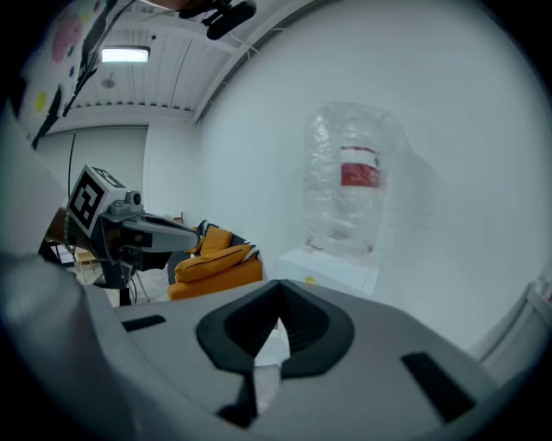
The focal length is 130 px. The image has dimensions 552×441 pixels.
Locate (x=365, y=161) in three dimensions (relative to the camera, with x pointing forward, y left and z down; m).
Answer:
(0.272, -0.214, -0.139)

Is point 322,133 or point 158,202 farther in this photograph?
point 158,202

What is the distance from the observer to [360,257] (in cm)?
35.0

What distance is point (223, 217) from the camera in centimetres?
144.4

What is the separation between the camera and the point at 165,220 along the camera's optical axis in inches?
6.29

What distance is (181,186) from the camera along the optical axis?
7.314ft

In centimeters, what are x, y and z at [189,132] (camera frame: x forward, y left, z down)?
(223.1, 196.2, -188.7)

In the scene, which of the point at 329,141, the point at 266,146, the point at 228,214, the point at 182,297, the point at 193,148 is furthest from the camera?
the point at 193,148

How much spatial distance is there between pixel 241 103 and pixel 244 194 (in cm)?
96.0

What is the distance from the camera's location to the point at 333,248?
1.212ft

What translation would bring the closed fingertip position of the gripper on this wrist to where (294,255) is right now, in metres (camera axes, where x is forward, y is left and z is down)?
(0.333, -0.062, 0.077)

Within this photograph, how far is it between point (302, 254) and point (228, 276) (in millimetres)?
630

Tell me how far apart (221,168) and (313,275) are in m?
1.521

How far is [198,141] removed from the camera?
2.260 m

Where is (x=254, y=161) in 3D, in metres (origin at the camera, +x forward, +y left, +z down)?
(0.952, 0.183, -0.436)

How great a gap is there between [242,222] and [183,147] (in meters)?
2.489

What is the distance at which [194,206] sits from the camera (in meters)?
2.392

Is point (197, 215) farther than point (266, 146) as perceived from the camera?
Yes

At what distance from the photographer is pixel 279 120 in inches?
28.91

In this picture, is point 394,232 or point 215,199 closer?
point 394,232

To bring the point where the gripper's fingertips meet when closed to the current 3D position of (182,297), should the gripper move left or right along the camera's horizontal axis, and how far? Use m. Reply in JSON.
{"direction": "left", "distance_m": 0.552}

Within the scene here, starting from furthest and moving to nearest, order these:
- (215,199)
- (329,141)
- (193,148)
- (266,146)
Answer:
1. (193,148)
2. (215,199)
3. (266,146)
4. (329,141)

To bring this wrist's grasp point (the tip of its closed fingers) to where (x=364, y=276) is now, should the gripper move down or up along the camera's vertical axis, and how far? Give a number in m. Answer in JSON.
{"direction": "down", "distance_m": 0.100}

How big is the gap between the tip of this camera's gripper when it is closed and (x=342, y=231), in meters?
0.278

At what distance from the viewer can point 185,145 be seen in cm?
221.9

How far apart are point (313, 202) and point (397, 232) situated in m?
0.363

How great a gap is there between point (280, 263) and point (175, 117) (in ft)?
11.660
